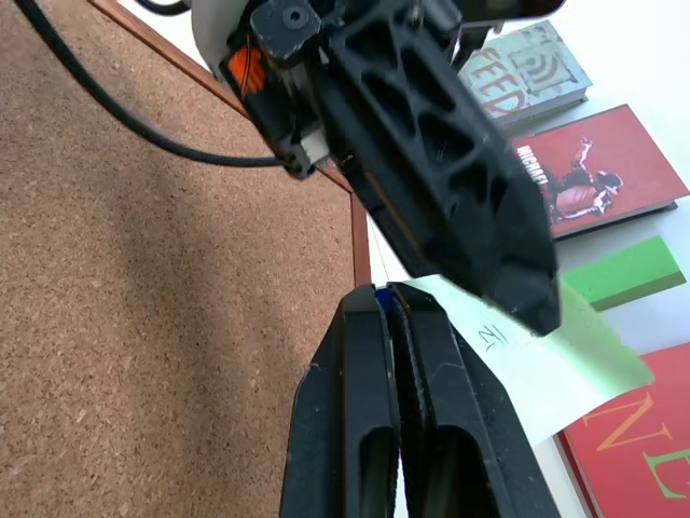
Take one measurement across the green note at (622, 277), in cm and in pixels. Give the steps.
True size ≈ 6.4 cm
Edge pixels: (614, 254), (631, 300)
Apparent size = √((631 − 614)² + (300 − 254)²) = 49 px
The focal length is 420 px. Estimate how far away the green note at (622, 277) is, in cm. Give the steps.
Distance = focal length × true size ÷ apparent size = 420 × 6.4 ÷ 49 = 54.9 cm
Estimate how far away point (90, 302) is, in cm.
17.4
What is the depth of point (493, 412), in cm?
6.3
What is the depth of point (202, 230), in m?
0.240
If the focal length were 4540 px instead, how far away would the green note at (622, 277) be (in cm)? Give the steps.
Distance = focal length × true size ÷ apparent size = 4540 × 6.4 ÷ 49 = 593.0 cm
